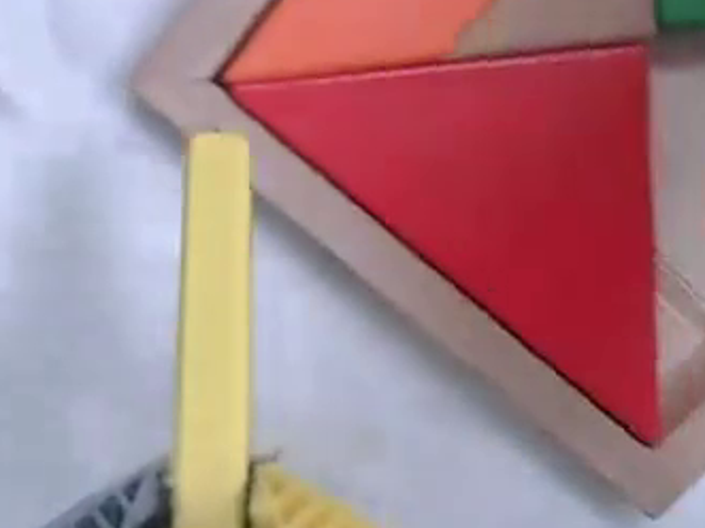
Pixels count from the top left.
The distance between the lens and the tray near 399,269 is one hundred seventy-one millimetres.
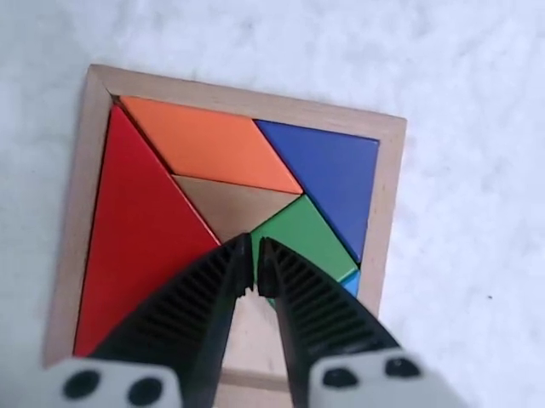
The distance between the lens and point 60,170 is one hundred fifty millimetres.
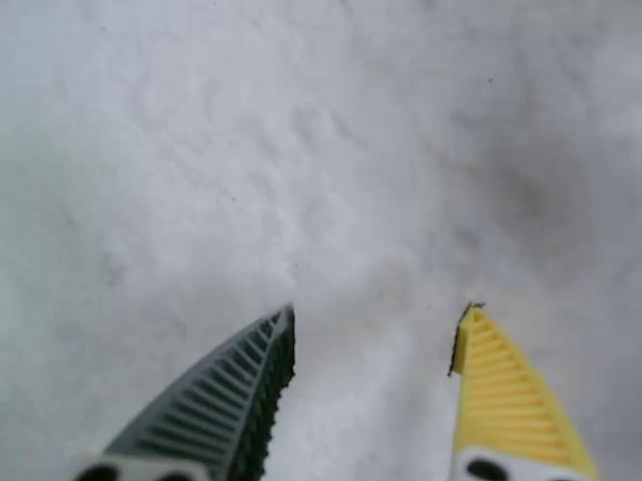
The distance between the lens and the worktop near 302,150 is one hundred forty-eight millimetres.
